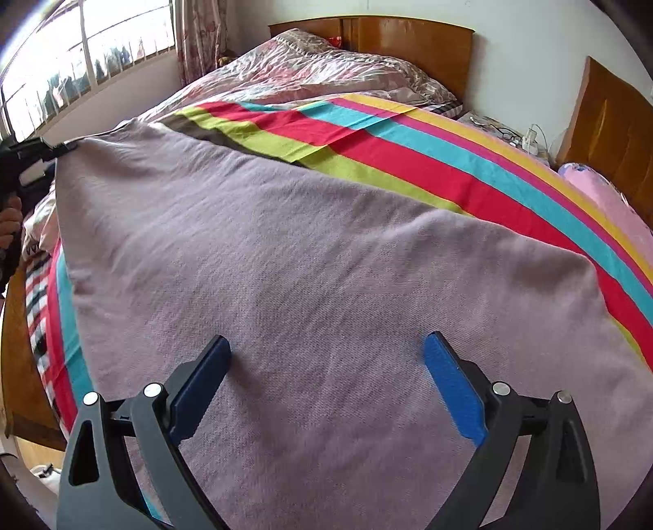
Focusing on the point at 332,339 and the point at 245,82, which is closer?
the point at 332,339

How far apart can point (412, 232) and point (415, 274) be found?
1.28 inches

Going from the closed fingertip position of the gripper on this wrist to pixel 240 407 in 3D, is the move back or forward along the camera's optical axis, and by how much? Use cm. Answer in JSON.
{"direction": "back", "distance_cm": 2.6}

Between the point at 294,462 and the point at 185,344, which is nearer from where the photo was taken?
the point at 294,462

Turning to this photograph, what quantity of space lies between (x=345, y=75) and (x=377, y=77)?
17.2 cm

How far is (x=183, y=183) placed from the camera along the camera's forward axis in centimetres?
21.2

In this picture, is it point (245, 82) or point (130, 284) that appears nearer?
point (130, 284)

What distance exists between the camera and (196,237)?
0.17 metres

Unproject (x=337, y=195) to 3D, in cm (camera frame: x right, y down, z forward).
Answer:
(0.6, -5.7, 18.5)

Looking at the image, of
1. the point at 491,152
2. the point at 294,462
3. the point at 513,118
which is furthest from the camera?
the point at 513,118

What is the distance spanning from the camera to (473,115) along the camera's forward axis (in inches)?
38.22

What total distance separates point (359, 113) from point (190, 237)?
29.9 cm

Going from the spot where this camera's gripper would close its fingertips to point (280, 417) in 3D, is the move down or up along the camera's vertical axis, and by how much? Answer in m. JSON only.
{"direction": "down", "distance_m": 0.032}

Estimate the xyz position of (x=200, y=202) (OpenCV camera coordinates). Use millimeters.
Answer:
(-110, -57, 190)

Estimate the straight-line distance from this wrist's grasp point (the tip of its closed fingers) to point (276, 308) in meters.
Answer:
0.03

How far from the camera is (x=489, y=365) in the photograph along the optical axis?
10.6cm

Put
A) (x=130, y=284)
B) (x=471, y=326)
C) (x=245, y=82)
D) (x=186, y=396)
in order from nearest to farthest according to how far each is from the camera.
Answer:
1. (x=186, y=396)
2. (x=471, y=326)
3. (x=130, y=284)
4. (x=245, y=82)

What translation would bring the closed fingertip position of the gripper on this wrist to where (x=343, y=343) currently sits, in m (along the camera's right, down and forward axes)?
(0.006, 0.000, -0.008)

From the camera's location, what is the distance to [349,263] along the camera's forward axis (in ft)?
0.49

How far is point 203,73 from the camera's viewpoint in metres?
1.38

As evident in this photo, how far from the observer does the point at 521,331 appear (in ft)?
0.37

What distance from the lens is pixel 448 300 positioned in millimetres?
130

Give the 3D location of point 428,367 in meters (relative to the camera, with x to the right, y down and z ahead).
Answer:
(0.047, 0.046, 0.106)

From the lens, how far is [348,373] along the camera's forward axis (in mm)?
113

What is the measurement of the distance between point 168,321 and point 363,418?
12.5cm

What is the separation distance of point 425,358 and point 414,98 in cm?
119.8

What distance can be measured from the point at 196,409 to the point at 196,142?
30.4 cm
